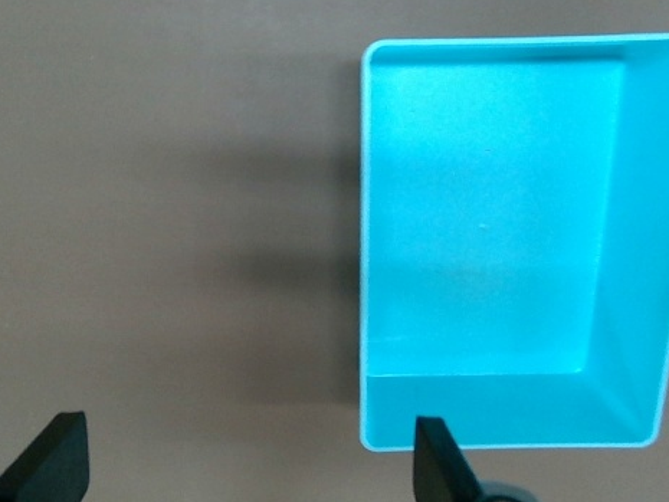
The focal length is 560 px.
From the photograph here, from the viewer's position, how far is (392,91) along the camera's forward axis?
48.3 centimetres

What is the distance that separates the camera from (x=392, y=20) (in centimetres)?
46.4

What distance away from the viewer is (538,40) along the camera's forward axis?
1.285 ft

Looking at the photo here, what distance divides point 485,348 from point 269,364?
21.0 centimetres

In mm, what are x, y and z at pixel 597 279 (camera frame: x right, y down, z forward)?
(246, 26, 541)

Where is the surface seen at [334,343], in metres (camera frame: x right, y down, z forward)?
(-0.001, 0.089, 0.545)

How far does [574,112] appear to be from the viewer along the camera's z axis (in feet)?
1.634

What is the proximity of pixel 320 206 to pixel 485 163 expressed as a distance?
153mm

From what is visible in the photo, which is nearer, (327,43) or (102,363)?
(327,43)

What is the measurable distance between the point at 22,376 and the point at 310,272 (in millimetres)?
307

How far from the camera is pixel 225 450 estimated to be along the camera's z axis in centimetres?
57.3

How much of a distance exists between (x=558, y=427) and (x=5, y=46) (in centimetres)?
57.2

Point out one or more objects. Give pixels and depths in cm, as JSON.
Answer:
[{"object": "box", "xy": [640, 240], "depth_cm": 48.2}]

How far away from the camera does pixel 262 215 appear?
50.5 cm

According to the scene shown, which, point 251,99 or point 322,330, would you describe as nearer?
point 251,99

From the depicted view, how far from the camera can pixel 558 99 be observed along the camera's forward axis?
49.4 cm

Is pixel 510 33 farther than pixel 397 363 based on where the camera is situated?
No

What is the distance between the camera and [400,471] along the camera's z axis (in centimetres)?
59.1
